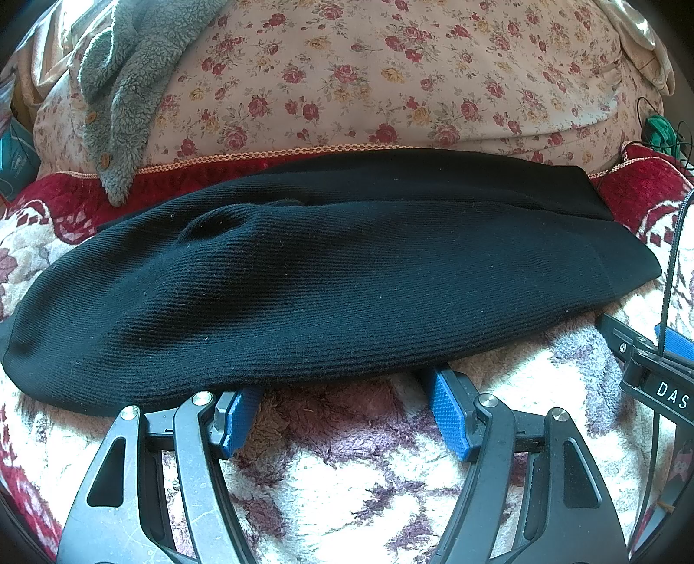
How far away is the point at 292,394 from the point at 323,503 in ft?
0.156

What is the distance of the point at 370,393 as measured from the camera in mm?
101

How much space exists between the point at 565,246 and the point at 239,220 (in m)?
0.213

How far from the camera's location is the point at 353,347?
0.298 feet

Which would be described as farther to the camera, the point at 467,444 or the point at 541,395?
the point at 541,395

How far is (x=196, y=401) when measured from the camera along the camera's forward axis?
0.236ft

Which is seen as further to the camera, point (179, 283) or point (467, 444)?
point (179, 283)

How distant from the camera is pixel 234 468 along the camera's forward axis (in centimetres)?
8.1

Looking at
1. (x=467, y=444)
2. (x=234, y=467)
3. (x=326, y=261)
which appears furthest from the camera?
(x=326, y=261)

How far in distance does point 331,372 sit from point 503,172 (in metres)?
0.281

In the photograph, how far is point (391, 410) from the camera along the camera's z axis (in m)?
0.096

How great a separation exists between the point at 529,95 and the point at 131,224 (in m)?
0.481

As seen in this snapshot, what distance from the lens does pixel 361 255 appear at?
0.416 feet

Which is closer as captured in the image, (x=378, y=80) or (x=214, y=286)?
(x=214, y=286)

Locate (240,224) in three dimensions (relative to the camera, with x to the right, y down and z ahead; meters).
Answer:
(-0.051, -0.029, 0.121)

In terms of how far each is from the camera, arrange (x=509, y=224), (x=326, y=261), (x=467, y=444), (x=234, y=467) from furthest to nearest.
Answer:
(x=509, y=224), (x=326, y=261), (x=234, y=467), (x=467, y=444)

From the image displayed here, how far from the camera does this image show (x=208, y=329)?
10.0cm

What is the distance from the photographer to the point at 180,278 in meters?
0.099

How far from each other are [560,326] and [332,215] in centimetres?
13.2

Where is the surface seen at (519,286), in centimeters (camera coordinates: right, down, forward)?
(8.7, 0.1, 11.1)

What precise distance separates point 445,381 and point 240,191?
16.7cm

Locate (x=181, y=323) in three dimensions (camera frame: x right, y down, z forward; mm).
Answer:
(-68, 16, 96)

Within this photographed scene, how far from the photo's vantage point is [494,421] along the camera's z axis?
62 mm
